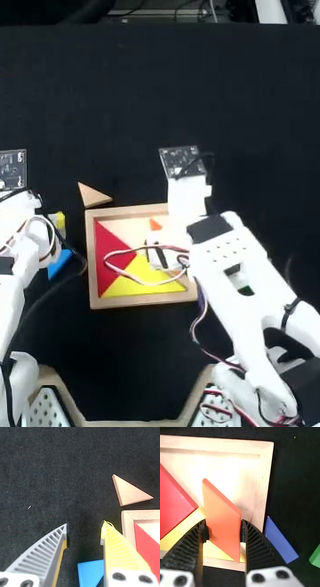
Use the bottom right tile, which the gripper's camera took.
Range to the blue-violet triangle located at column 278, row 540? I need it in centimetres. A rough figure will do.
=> 15 cm from the camera.
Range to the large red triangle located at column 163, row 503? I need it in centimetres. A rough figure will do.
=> 14 cm from the camera.
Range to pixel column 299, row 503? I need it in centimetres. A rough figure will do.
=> 14 cm from the camera.
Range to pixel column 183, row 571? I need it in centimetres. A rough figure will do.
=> 8 cm from the camera.
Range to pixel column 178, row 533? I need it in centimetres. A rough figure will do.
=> 15 cm from the camera.
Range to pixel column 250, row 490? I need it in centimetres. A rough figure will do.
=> 14 cm from the camera.
